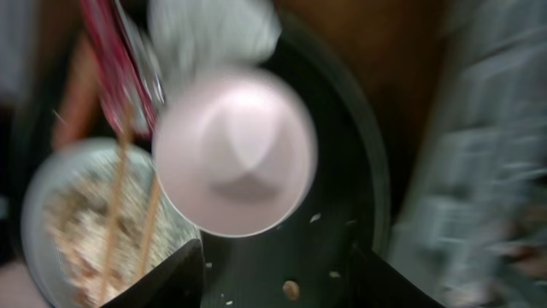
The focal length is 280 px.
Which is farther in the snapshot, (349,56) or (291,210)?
(349,56)

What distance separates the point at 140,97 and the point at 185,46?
0.197 feet

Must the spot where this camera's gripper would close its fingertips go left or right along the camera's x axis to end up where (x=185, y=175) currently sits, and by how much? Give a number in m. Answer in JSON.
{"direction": "left", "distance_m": 0.072}

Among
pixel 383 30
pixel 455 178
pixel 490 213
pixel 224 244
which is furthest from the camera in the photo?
pixel 224 244

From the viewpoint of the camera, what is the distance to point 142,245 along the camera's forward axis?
0.863 feet

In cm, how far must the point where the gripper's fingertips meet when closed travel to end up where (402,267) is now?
13.0

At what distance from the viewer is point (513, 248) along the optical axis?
0.207 meters

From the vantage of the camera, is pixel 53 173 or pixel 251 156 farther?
pixel 53 173

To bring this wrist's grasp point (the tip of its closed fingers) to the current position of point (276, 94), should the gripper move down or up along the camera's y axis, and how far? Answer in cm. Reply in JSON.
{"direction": "up", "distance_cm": 8.0}

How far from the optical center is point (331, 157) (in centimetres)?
23.9

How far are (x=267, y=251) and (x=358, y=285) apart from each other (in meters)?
0.181

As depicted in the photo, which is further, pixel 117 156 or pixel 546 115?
pixel 117 156

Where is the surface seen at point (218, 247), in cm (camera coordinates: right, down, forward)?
(-5.0, 8.9, 26.2)

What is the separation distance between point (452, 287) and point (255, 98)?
21.4 centimetres

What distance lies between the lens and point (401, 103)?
0.229 metres

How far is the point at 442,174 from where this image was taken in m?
0.167

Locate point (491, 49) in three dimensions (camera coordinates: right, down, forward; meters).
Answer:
(0.136, -0.064, 0.169)

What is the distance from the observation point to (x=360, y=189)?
233mm

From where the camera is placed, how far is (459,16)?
7.68 inches

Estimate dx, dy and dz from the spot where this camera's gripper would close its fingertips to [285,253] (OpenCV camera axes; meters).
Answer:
(0.013, 0.056, 0.155)

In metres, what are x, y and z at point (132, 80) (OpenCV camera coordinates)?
(-0.120, -0.063, 0.239)

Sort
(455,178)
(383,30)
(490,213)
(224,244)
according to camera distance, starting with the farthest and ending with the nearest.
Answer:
(224,244), (383,30), (490,213), (455,178)

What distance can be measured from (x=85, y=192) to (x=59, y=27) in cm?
17.5

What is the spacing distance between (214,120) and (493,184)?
222 millimetres

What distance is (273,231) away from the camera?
0.824 feet

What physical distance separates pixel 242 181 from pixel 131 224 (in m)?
0.116

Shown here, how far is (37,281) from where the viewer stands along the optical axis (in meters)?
0.278
